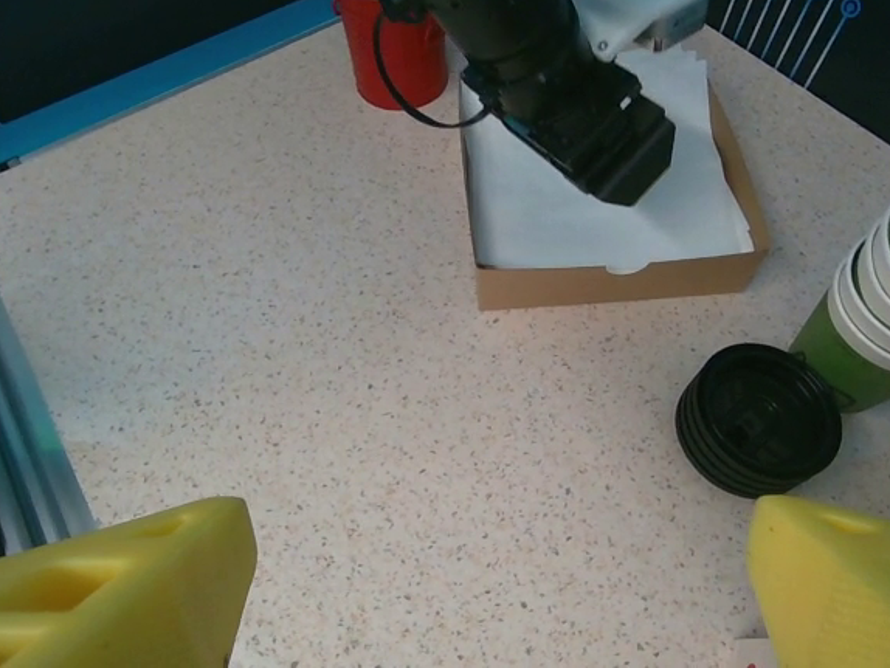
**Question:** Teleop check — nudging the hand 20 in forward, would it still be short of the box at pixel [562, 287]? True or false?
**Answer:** False

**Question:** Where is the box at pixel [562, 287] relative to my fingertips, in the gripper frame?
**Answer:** 4.9 cm to the right; 11.4 cm down; 33.4 cm forward

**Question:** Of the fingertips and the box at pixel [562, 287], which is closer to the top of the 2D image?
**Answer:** The box at pixel [562, 287]

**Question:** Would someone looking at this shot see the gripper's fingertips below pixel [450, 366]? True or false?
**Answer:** True

